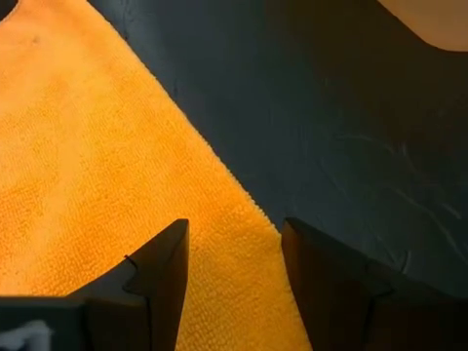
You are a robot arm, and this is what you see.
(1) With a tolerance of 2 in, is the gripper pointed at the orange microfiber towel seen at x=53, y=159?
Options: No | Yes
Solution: No
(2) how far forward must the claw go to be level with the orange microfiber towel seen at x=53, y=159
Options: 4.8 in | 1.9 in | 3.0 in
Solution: 1.9 in
